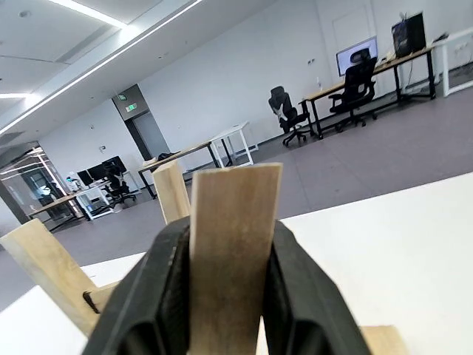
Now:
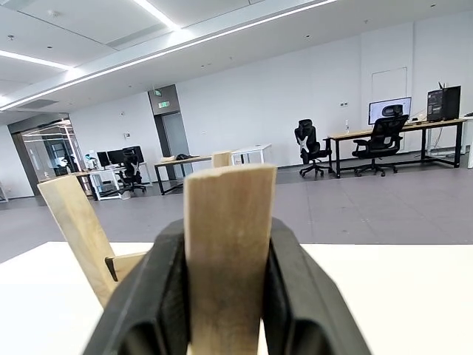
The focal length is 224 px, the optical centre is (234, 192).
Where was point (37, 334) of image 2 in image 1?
out of view
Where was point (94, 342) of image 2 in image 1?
on the gripper
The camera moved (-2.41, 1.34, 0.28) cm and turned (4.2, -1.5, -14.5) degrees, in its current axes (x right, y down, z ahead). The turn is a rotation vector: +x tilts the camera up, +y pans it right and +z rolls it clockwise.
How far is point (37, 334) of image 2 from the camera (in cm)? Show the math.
In image 1: out of view, so can't triangulate
Depth ≈ 31.3 cm
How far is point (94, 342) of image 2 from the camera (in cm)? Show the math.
In image 1: it moves with the camera, so can't triangulate
Depth ≈ 4.7 cm
